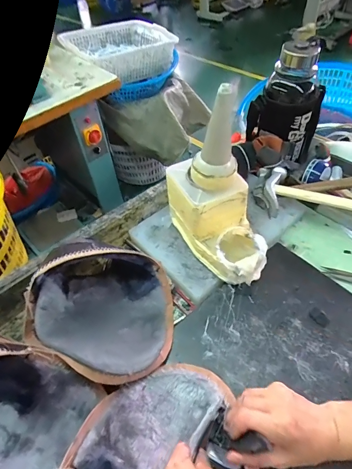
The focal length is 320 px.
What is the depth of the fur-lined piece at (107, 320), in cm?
47.8
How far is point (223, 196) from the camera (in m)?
0.44
